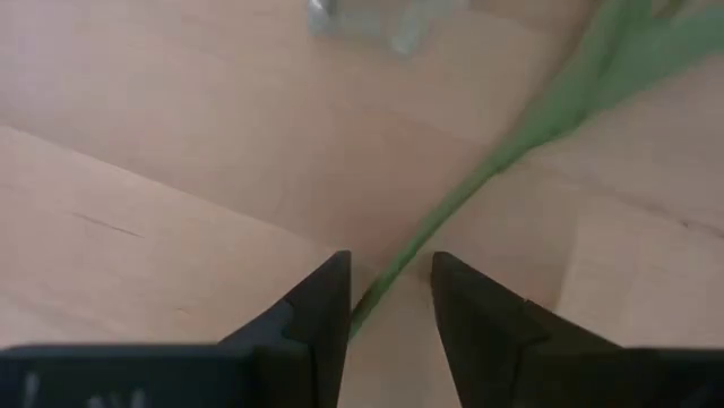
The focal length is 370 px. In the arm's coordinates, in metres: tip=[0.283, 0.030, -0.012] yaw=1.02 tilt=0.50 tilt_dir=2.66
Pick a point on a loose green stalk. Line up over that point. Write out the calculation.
Loose green stalk: pixel (475, 186)
Going straight down, the gripper lands at: (395, 262)
Offset right in the image ≈ 0.024 m
Offset up in the image ≈ 0.023 m
Image right, in the arm's axes = (cos(yaw), sin(yaw)) = (cos(1.02), sin(1.02)) = (0.523, 0.852)
Image up, in the arm's axes = (-sin(yaw), cos(yaw)) = (-0.852, 0.523)
Move = offset right · image right + offset up · image up = 0.024 · (0.523, 0.852) + 0.023 · (-0.852, 0.523) = (-0.007, 0.032) m
Target = tip + move = (0.283, 0.030) + (-0.007, 0.032) = (0.276, 0.062) m
Distance to move = √((-0.007)² + 0.032²) = 0.033 m
Lined up before moving (within 0.02 m)? 0.033 ≥ 0.02, so no
